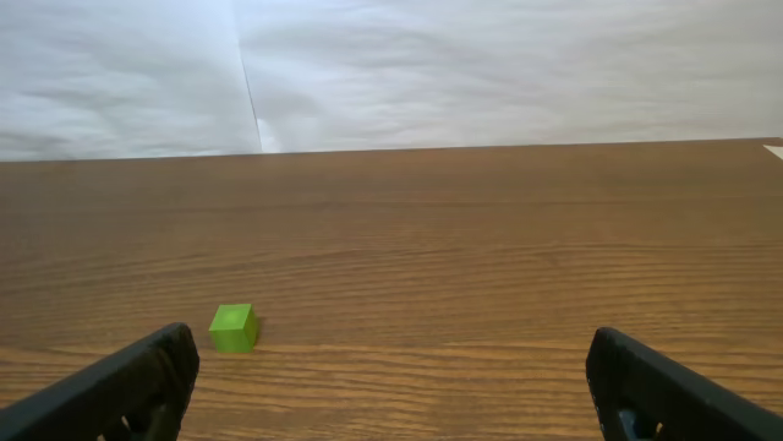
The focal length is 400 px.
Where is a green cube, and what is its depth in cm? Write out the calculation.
Location: (235, 324)
Opposite edges: (209, 328), (257, 328)
Span in the image = 257 - 209 = 48 px
True span ~ 3.5 cm
Distance = focal length * true span / span in the image = 400 * 3.5 / 48 = 29.2 cm
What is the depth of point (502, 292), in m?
0.359
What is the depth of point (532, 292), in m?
0.357
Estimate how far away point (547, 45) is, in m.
0.548
